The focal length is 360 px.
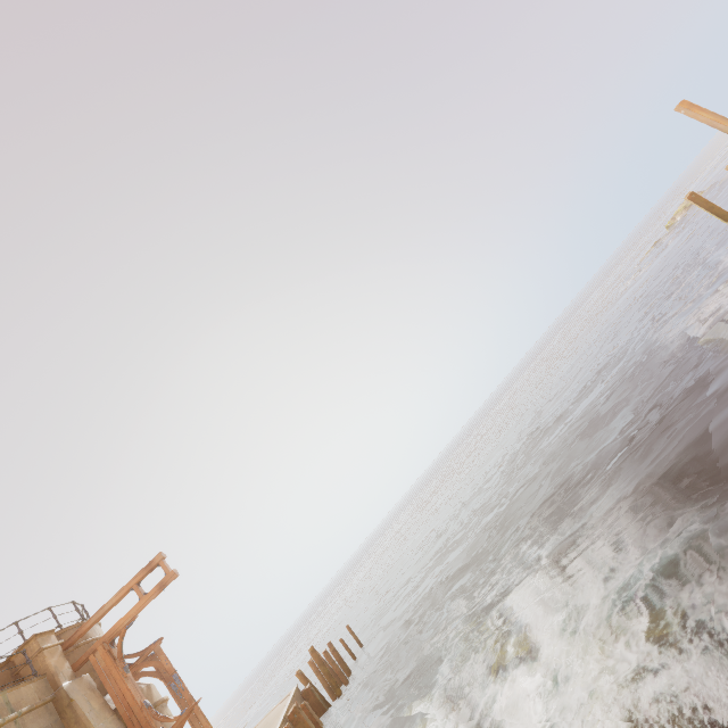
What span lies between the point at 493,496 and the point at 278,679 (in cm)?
6125

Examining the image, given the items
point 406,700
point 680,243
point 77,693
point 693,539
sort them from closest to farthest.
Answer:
point 693,539, point 77,693, point 406,700, point 680,243

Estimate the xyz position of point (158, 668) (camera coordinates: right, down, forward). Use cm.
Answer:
(-805, 1193, 1427)

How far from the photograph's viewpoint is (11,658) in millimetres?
10422

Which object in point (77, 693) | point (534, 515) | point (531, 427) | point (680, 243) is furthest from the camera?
point (680, 243)

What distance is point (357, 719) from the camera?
14195 mm

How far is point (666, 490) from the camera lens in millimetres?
8156

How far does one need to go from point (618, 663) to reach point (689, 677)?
0.95 metres

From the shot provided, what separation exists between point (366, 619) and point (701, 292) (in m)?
31.2

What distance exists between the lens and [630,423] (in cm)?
1271

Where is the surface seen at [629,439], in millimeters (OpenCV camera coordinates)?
(8619, 2455, 11812)

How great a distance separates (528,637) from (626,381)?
1361 centimetres

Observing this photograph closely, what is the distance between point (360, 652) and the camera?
2262cm

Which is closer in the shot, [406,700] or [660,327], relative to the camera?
[406,700]

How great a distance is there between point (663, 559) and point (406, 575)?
2620 cm

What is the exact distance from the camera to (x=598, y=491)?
35.7ft

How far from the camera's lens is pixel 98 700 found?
1050 centimetres

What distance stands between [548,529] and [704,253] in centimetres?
2229

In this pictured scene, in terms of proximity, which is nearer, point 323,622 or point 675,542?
point 675,542

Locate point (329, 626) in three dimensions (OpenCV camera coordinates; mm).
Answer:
(-5001, 37794, 52469)

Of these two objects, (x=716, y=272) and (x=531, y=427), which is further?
(x=531, y=427)

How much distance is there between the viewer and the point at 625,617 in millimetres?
6008

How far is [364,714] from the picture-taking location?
13.9 meters
